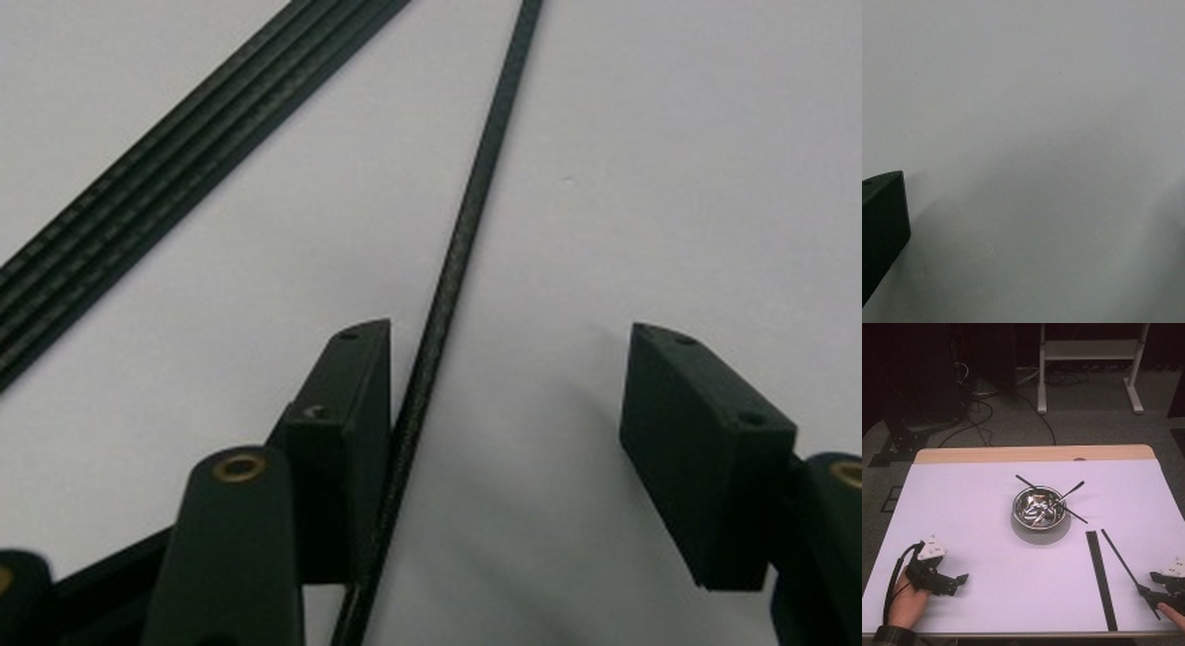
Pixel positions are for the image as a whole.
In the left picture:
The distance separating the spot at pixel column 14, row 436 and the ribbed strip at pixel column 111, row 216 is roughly five centimetres.
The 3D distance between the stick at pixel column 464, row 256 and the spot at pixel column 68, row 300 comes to eight centimetres.
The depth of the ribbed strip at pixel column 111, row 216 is thirteen centimetres.
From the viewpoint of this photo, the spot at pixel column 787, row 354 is twelve centimetres away.
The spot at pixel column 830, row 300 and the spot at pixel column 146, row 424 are fifteen centimetres apart.
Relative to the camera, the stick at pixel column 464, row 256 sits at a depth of thirteen centimetres.
